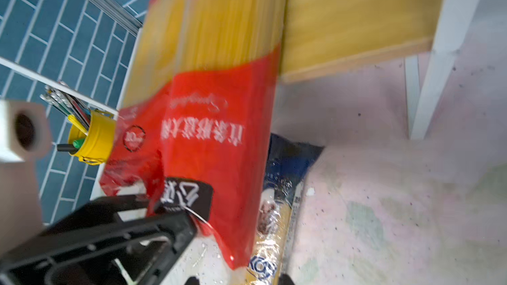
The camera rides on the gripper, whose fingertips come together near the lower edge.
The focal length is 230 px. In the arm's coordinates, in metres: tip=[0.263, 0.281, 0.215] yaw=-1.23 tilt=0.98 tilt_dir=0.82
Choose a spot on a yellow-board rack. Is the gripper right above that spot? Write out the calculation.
Yellow-board rack: pixel (360, 9)
Spot straight below the gripper: (337, 262)
Error right in the image ≈ 0.069 m
Error up in the image ≈ 0.146 m
Image right, in the arm's axes = (cos(yaw), sin(yaw)) = (cos(-1.23), sin(-1.23)) = (0.334, -0.942)
Image up, in the arm's axes = (-sin(yaw), cos(yaw)) = (0.942, 0.334)
Move = error right * image right + error up * image up = 0.069 * (0.334, -0.942) + 0.146 * (0.942, 0.334) = (0.161, -0.016) m
New position = tip + move = (0.263, 0.281) + (0.161, -0.016) = (0.424, 0.265) m
Length of the move = sqrt(0.161^2 + (-0.016)^2) = 0.162 m
Lined up (within 0.02 m)? 0.162 >= 0.02, so no
